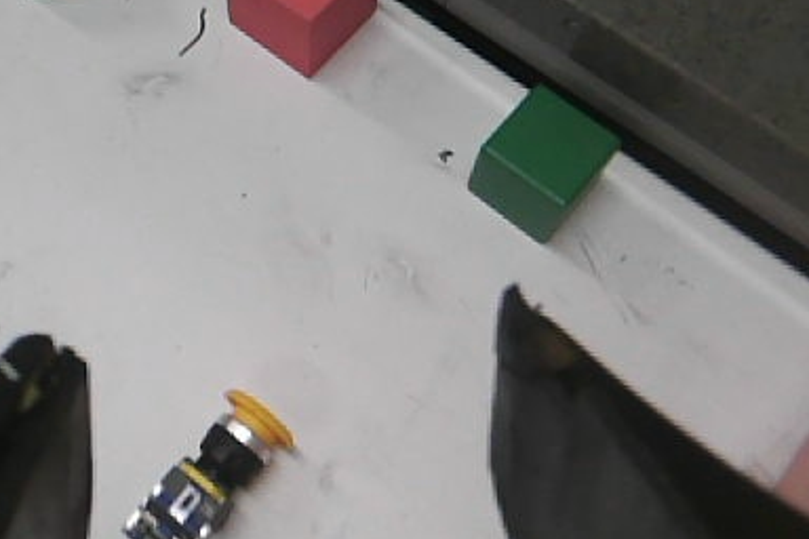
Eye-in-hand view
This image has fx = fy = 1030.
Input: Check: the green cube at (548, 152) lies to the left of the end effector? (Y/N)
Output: N
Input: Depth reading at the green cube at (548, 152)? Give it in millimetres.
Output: 485 mm
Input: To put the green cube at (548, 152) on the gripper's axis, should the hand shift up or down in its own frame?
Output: down
